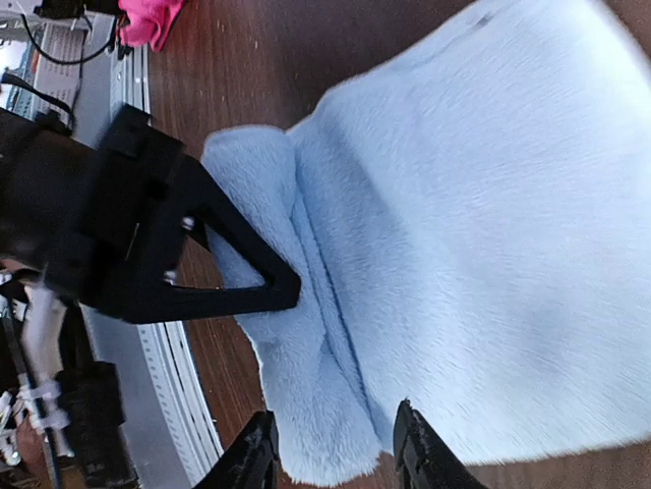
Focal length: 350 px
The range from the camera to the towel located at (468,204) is 12.9 centimeters.
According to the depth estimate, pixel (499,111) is 11.6 centimeters from the camera.
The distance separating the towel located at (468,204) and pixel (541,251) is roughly 3.5 centimeters.
